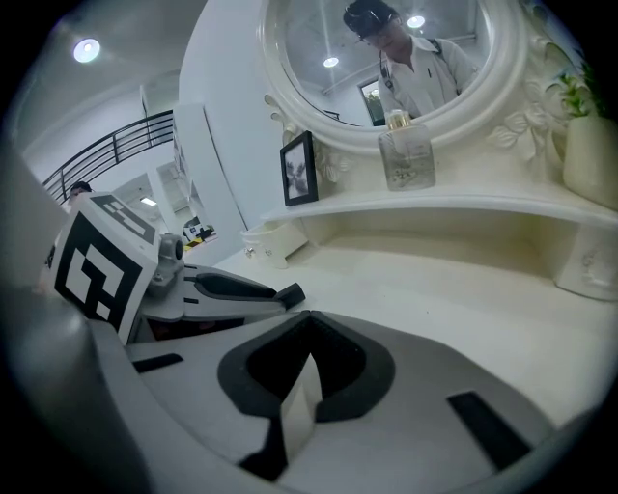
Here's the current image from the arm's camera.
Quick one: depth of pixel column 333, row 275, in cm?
21.6 centimeters
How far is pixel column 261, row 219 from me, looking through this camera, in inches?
15.0 inches
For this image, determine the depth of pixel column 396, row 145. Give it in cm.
13.5 centimeters
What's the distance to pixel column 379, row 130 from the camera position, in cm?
19.2 centimeters
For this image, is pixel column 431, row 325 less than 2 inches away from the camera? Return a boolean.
false
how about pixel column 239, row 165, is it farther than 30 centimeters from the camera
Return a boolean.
true
